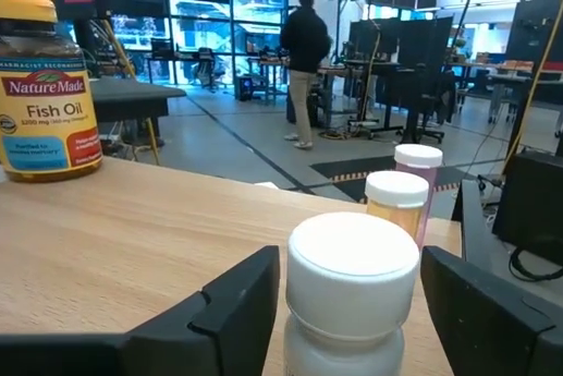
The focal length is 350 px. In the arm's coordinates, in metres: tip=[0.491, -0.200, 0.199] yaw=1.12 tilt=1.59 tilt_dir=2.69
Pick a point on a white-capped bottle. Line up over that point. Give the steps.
White-capped bottle: pixel (351, 294)
Spot straight below the gripper: (354, 256)
Error right in the picture ≈ -0.004 m
Error up in the picture ≈ -0.030 m
Picture right, in the arm's axes = (cos(yaw), sin(yaw)) = (cos(1.12), sin(1.12)) = (0.436, 0.900)
Picture up, in the arm's axes = (-sin(yaw), cos(yaw)) = (-0.900, 0.436)
Move = error right × picture right + error up × picture up = -0.004 × (0.436, 0.900) + (-0.030) × (-0.900, 0.436) = (0.025, -0.017) m
Goal = tip + move = (0.491, -0.200) + (0.025, -0.017) = (0.516, -0.217) m
Length of the move = √(0.025² + (-0.017)²) = 0.030 m
Already lined up (within 0.02 m)? 0.030 ≥ 0.02, so no
